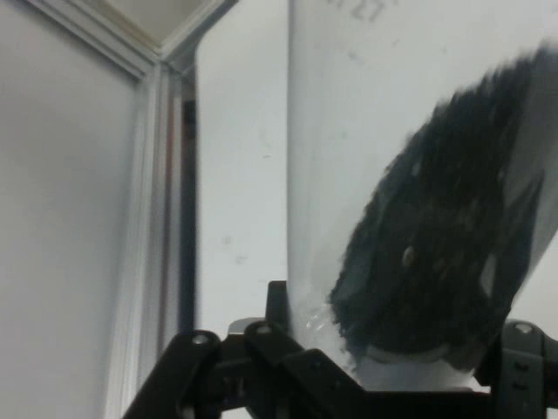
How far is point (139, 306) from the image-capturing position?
615 millimetres

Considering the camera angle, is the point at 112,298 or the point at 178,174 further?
the point at 178,174

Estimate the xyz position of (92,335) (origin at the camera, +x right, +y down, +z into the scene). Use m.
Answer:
(-0.218, 0.148, 0.622)

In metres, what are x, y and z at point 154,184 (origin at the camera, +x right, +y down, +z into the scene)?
(-0.177, -0.034, 0.748)

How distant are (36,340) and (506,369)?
0.557 m

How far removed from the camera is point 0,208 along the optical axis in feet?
1.962

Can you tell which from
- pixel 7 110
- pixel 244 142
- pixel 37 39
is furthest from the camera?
pixel 37 39

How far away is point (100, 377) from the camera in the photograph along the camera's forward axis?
609 millimetres

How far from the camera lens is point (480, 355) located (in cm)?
13.7

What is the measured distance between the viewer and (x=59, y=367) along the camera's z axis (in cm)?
57.3

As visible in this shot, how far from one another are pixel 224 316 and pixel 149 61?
584 mm

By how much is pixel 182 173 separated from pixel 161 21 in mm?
444

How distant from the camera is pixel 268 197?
518mm

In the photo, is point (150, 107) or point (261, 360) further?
point (150, 107)

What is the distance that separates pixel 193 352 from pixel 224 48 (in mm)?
659

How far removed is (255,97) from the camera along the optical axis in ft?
2.021

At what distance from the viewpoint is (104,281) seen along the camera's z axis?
2.199ft

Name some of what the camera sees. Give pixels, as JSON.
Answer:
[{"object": "dark grains", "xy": [445, 253]}, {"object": "cup", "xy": [349, 175]}]
